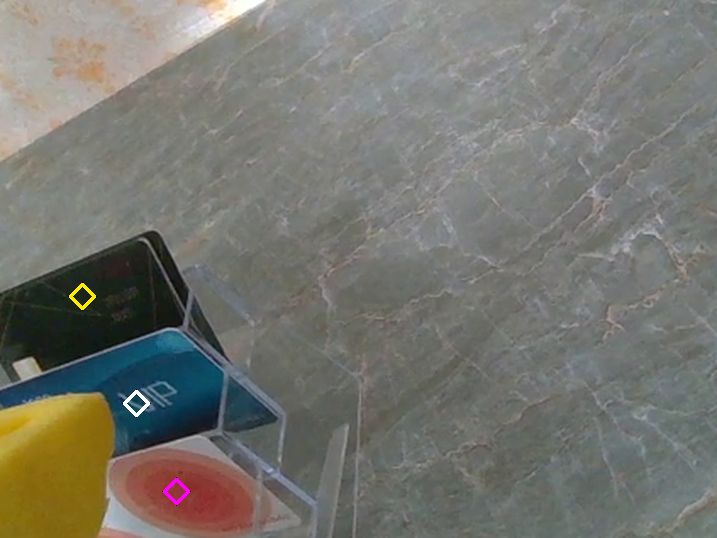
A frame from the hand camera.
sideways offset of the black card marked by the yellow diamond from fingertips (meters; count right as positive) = -0.125
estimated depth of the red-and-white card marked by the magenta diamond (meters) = 0.221
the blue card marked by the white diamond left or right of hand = left
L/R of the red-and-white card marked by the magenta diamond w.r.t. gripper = left
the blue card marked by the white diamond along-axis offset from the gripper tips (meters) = 0.100
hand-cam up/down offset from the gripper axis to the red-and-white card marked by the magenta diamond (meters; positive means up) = -0.118
